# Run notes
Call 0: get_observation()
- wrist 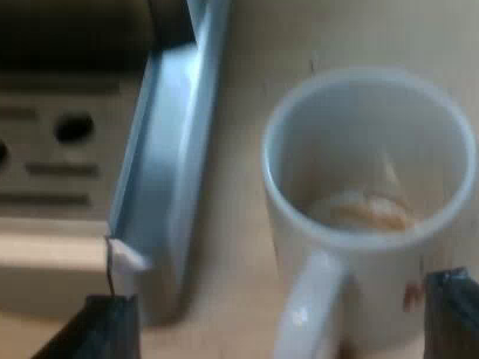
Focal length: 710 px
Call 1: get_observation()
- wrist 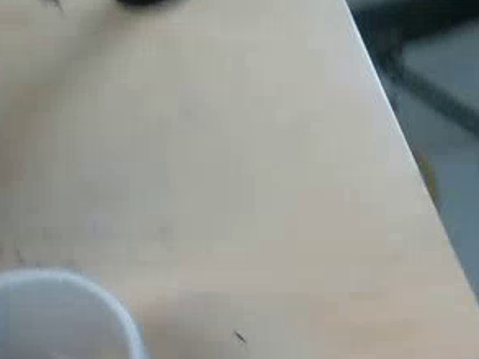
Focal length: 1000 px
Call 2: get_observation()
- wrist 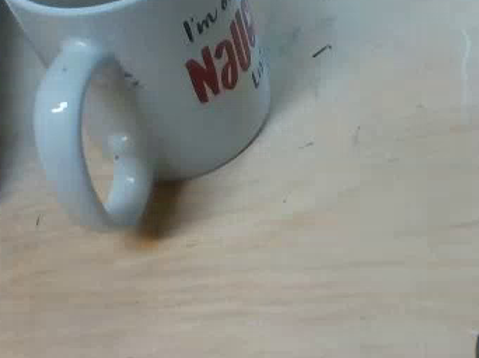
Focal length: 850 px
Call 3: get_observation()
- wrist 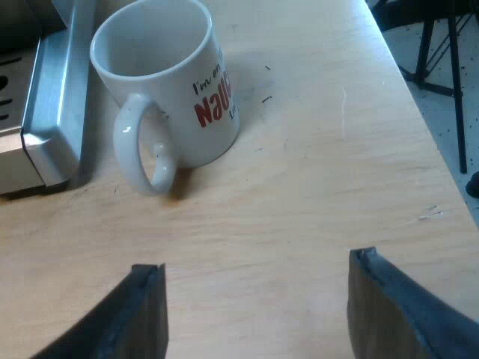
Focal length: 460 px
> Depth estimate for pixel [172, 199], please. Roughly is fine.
13 in from the camera.
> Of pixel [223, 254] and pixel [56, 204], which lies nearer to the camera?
The nearer one is pixel [223, 254].
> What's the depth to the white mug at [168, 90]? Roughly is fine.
I'd estimate 11 in.
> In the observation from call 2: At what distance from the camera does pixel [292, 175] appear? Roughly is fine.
Roughly 14 in from the viewpoint.
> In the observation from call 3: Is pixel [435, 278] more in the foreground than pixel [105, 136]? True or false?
True.
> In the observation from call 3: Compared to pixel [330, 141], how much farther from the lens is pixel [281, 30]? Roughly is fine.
Pixel [281, 30] sits 3 in further back.
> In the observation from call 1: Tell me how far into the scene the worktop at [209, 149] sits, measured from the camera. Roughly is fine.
I'd estimate 20 in.
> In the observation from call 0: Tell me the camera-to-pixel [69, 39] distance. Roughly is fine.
15 in.
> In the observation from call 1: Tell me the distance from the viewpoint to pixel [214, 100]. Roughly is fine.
I'd say 21 in.
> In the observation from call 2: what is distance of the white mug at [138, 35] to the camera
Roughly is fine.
Estimated at 11 in.
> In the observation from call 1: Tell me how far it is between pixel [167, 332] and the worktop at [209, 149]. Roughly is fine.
Straight line: 4 in.
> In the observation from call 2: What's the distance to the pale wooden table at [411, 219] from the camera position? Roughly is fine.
Roughly 13 in.
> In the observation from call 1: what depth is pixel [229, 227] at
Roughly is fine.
The depth is 19 in.
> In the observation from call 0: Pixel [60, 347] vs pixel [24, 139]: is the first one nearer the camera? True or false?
True.
